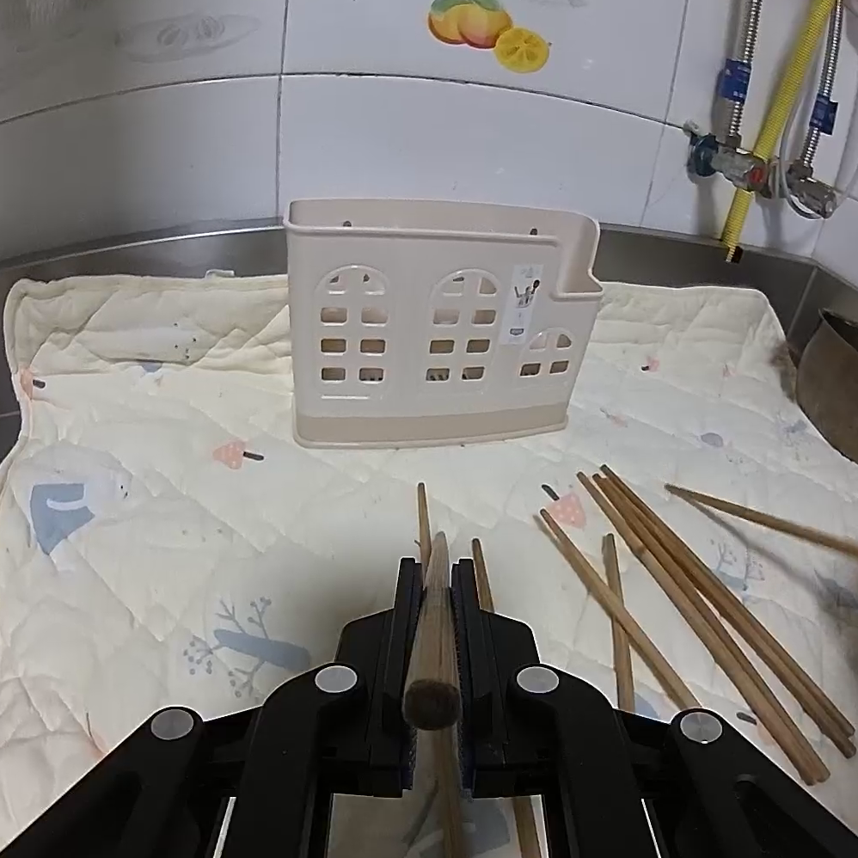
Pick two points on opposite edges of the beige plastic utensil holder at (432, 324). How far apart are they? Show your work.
Real span ≈ 15.6 cm
Edges: (443, 200), (443, 444)
Span in the image = 444 - 200 = 244 px
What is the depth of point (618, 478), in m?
0.327
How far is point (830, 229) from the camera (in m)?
0.511
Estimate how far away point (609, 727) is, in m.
0.067
